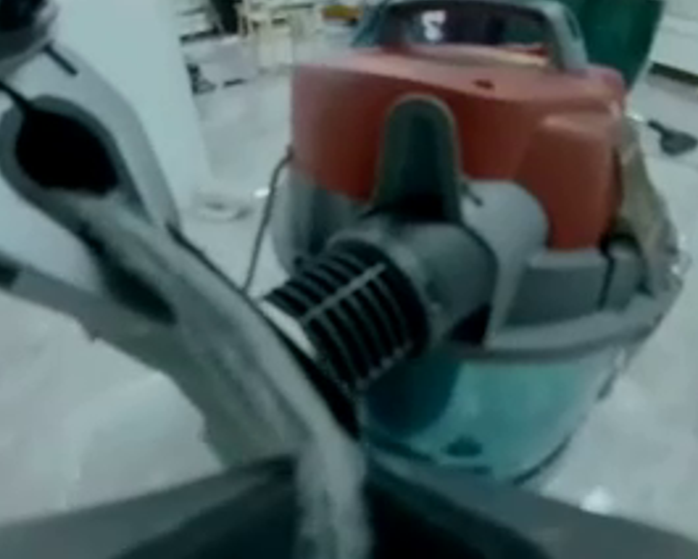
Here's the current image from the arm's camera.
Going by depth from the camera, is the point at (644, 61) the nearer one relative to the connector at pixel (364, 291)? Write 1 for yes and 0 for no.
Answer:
0
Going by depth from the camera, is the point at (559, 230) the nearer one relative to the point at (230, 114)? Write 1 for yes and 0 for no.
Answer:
1
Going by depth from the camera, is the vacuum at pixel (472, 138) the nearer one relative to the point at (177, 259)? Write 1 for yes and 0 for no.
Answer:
0
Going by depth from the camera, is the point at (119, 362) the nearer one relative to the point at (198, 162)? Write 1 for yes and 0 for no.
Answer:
1
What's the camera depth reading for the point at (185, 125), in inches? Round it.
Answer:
Estimated at 37 inches.
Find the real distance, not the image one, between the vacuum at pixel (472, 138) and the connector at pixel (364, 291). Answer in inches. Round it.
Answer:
I get 3 inches.
